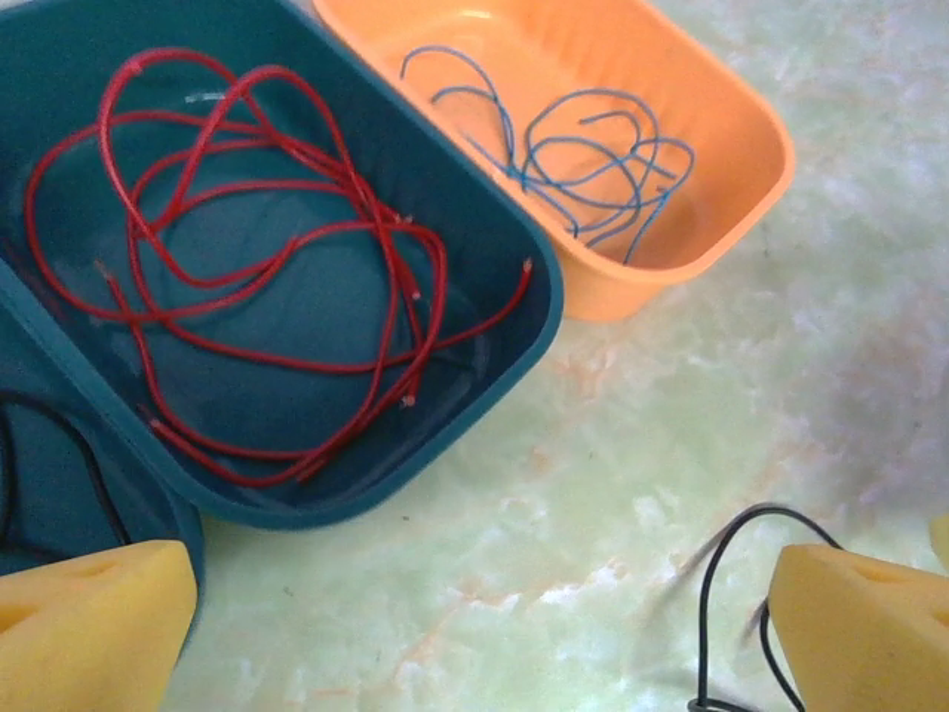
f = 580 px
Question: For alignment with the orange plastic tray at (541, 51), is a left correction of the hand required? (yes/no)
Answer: no

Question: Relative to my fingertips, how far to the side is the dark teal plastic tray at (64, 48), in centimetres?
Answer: Probably 18.0 centimetres to the left.

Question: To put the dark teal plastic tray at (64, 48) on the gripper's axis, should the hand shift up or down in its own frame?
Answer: You'd move up.

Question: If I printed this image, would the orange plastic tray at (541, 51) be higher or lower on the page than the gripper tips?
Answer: The orange plastic tray at (541, 51) is higher in the image.

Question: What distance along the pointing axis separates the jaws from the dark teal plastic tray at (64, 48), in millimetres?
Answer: 206 millimetres from the fingertips.

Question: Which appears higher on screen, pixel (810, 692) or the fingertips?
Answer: The fingertips are higher in the photo.

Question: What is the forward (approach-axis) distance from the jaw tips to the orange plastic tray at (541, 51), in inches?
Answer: 13.9 inches from the fingertips.

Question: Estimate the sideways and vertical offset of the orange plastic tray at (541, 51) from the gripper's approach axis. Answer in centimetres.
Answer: You'd move 3.5 centimetres to the right and 6.2 centimetres up.

